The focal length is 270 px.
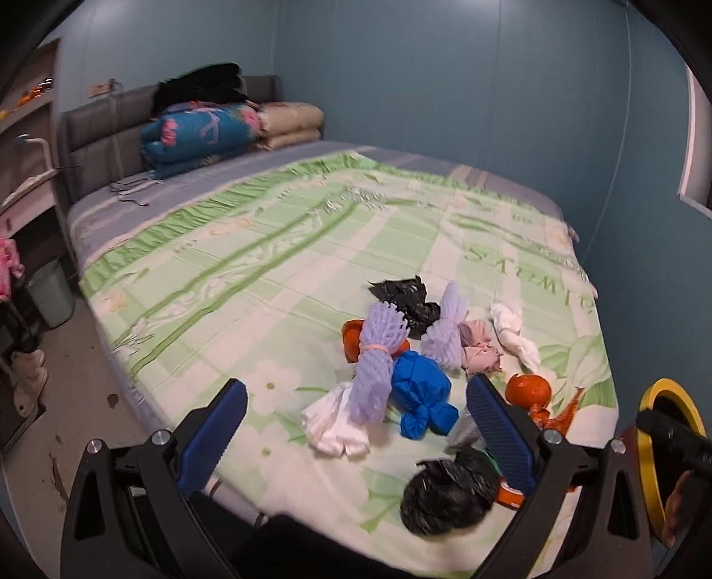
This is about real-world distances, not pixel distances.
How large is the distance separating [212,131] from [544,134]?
1817mm

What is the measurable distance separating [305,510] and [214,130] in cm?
151.1

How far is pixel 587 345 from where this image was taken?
352 millimetres

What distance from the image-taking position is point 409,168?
1.19m

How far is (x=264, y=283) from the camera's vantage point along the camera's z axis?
1.395ft

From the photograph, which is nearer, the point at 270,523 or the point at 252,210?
the point at 270,523

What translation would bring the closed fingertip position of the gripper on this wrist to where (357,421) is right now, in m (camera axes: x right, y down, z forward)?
(0.001, 0.071, 0.098)

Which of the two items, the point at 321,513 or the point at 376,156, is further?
the point at 376,156

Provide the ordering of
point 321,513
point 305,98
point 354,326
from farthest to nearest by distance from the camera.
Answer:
point 305,98
point 354,326
point 321,513

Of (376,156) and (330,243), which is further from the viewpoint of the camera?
(376,156)

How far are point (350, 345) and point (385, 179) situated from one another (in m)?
0.78

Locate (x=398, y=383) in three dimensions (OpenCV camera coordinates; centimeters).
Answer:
(4.1, 7.9, 26.0)

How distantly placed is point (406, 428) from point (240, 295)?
0.31 meters

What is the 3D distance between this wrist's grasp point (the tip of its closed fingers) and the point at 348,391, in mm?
133

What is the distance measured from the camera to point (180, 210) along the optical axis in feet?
2.23

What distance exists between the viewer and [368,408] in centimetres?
22.6

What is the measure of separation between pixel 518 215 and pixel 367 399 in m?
0.82

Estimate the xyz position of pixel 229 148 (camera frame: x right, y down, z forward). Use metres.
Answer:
(-0.703, -0.855, 1.231)

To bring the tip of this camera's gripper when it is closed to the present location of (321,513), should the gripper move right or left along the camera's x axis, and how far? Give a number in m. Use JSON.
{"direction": "left", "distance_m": 0.029}

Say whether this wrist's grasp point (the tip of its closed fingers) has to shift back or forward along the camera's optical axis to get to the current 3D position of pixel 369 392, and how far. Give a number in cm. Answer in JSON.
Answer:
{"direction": "forward", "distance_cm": 9.3}

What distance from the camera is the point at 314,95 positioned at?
1.70 m

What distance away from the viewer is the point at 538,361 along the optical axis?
12.13 inches

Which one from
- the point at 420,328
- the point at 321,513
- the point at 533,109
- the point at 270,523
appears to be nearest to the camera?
the point at 270,523

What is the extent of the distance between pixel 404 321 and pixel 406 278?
0.638ft

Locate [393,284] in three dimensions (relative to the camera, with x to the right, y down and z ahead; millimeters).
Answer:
(58, -29, 433)

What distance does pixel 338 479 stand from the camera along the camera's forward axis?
204mm

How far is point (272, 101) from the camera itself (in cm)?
181.3
